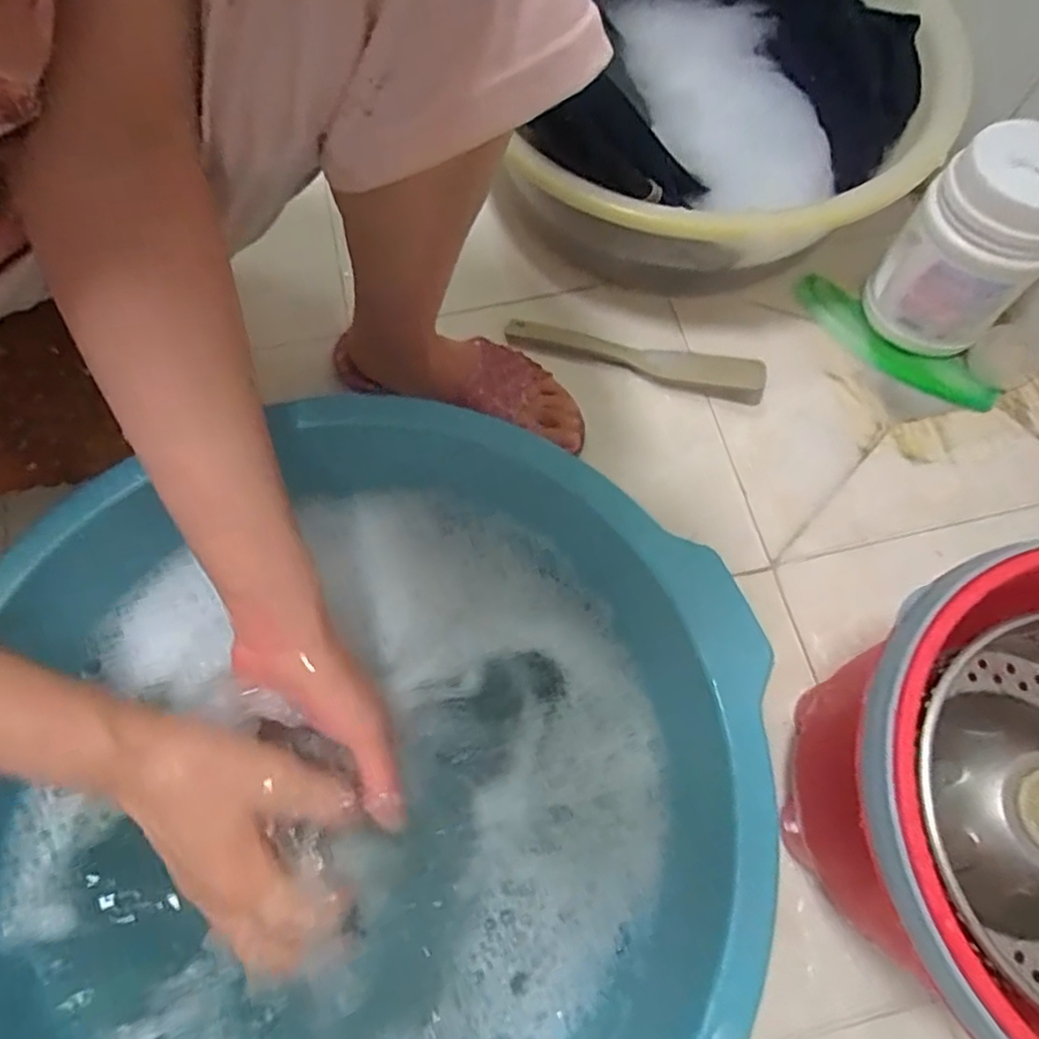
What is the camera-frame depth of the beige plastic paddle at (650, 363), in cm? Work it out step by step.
Edge pixels: (506, 339), (766, 384)
Real span across the view ≈ 24.1 cm
Apparent span = sqrt((766 - 506)^2 + (384 - 339)^2) = 264 px
Focal length ≈ 670 px
Distance = focal length * real span / apparent span = 670 * 24.1 / 264 = 61.2 cm
